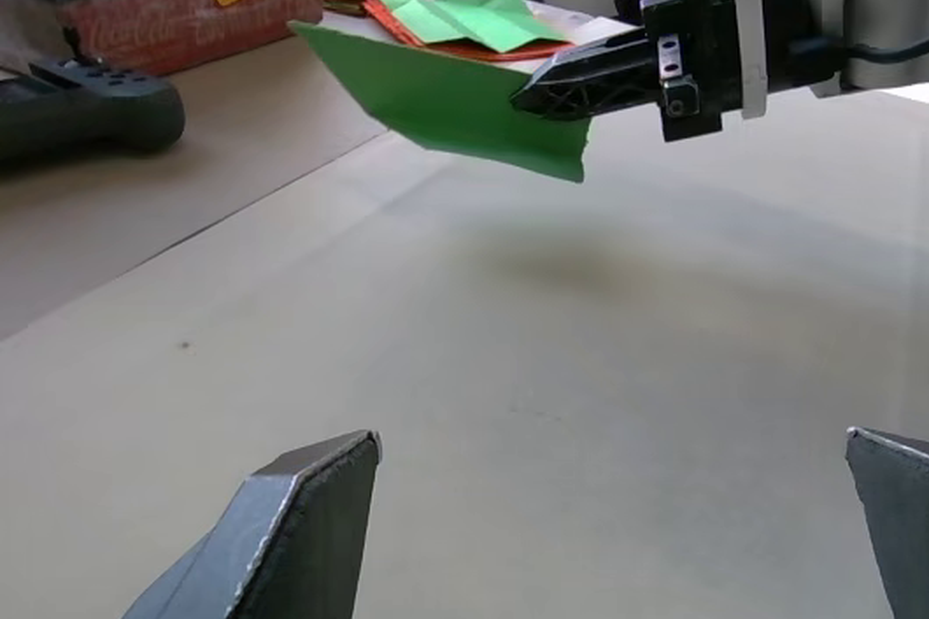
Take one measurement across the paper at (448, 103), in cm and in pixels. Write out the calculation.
Real size: about 13.3 cm
Edges: (336, 78), (586, 135)
Apparent size = sqrt((586 - 336)^2 + (135 - 78)^2) = 256 px
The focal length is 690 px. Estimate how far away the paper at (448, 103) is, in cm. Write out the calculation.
Distance from the camera = focal length * real size / apparent size = 690 * 13.3 / 256 = 35.8 cm
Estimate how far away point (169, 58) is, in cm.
46.2
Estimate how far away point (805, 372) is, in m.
0.315
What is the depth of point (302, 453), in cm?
9.1
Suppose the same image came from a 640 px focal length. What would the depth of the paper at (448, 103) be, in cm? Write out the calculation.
Distance from the camera = focal length * real size / apparent size = 640 * 13.3 / 256 = 33.2 cm
